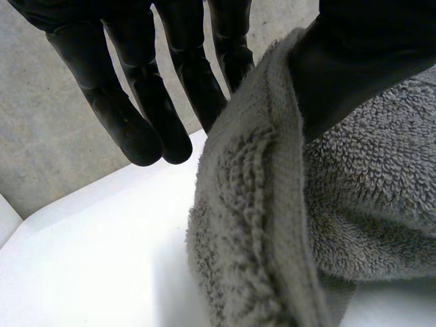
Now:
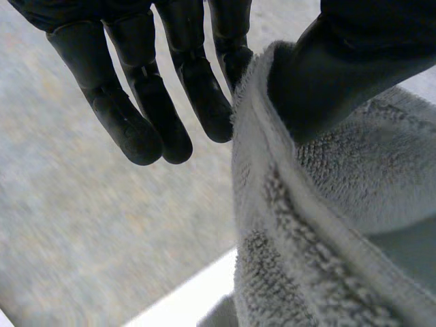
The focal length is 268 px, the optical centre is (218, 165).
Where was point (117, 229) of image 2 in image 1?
[75, 109]
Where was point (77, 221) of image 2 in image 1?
[38, 96]
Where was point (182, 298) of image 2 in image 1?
[127, 171]
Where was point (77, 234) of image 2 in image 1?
[38, 107]
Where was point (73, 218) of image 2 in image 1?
[35, 93]
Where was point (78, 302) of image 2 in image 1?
[39, 165]
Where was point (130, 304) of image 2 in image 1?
[84, 173]
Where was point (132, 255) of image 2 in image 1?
[87, 133]
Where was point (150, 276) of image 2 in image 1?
[103, 153]
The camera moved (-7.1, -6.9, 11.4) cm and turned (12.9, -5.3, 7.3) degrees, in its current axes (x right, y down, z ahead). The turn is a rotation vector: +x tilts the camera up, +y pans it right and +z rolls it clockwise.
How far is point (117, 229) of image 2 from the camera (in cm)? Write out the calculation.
Match in image 1: (75, 109)
Lens distortion: small
Corrected for the turn = (75, 109) rotated by (-12.9, 5.3, -7.3) degrees = (105, 187)
Shift in y = 187 − 229 = -42 px
Pixels from centre = 187 − 165 = 22 px
Depth = (focal length × move down − pixels from centre × move ahead) ÷ shift = (268 × (-6.9) − 22 × 11.4) ÷ (-42) = (-1849.2 − 250.8) ÷ (-42) = -2100 ÷ (-42) = 50.0 cm
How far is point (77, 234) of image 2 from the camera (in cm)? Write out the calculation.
Match in image 1: (38, 107)
Lens distortion: small
Corrected for the turn = (38, 107) rotated by (-12.9, 5.3, -7.3) degrees = (72, 190)
Shift in y = 190 − 234 = -44 px
Pixels from centre = 190 − 165 = 25 px
Depth = (focal length × move down − pixels from centre × move ahead) ÷ shift = (268 × (-6.9) − 25 × 11.4) ÷ (-44) = (-1849.2 − 285) ÷ (-44) = -2134.2 ÷ (-44) = 48.5 cm
